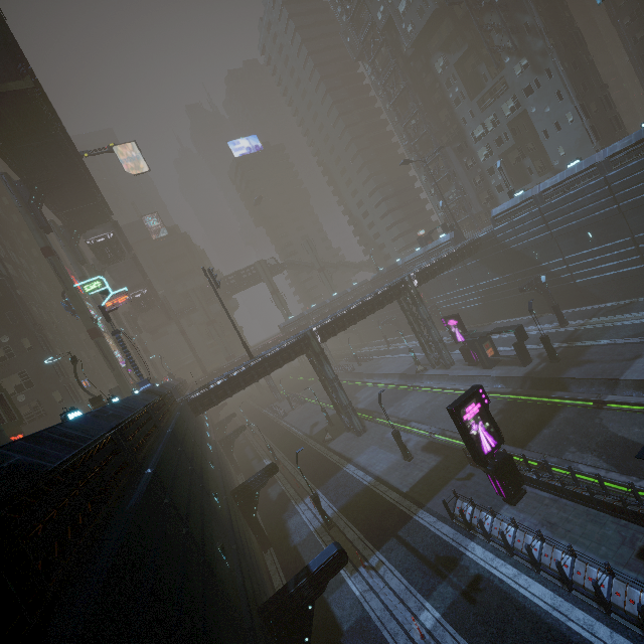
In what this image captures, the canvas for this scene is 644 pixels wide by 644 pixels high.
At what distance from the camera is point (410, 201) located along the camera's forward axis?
255ft

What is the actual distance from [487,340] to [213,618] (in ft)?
106

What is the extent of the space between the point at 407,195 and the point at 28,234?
238 feet

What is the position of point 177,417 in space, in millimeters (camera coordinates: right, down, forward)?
(-8135, 5357, 18141)

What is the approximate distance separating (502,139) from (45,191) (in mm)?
58427

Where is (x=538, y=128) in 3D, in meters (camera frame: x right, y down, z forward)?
(29.00, -25.90, 43.06)

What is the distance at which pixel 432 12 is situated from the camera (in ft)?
146

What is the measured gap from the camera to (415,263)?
179ft

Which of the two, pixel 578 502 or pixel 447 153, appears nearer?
pixel 578 502

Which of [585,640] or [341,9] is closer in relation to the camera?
[585,640]

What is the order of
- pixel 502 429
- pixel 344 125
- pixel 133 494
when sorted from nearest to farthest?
pixel 133 494 → pixel 502 429 → pixel 344 125

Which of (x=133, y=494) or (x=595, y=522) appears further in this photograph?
(x=595, y=522)

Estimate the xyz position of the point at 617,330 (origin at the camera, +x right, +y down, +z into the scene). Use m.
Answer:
(25.01, 0.72, 27.27)

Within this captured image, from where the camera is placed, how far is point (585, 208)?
31.0 m

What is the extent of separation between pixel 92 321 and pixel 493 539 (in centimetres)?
3668

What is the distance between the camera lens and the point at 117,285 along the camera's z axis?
182ft

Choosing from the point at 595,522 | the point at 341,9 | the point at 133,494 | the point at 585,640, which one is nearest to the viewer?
the point at 133,494

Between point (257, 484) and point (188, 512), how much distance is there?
14.7m

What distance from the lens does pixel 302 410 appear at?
2062 inches

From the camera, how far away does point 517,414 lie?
25.2 meters

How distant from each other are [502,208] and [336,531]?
38067 millimetres

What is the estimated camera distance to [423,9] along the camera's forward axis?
1789 inches

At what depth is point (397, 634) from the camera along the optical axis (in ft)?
44.2
